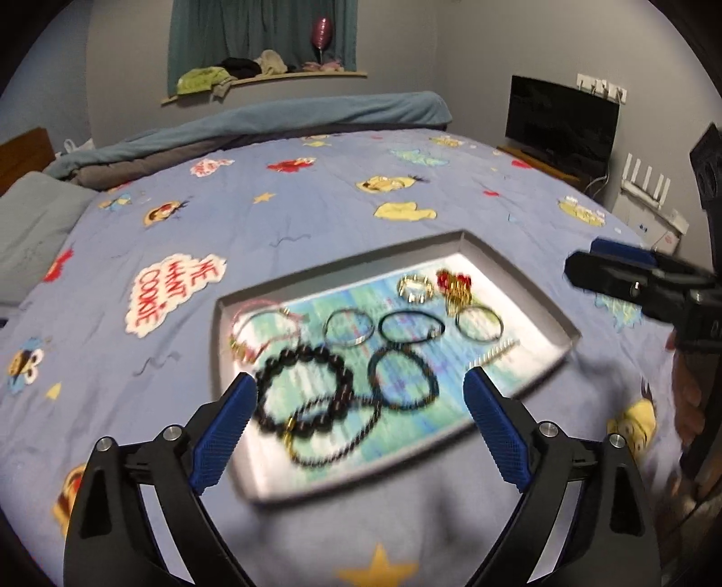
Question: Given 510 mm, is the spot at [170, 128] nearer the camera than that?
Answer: Nope.

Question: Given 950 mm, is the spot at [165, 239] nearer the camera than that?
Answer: Yep.

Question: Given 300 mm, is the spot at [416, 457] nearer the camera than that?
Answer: Yep.

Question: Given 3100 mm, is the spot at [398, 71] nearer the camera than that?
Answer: Yep.

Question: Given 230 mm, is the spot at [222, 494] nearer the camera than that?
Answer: Yep.

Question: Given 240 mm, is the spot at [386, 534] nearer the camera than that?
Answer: Yep.

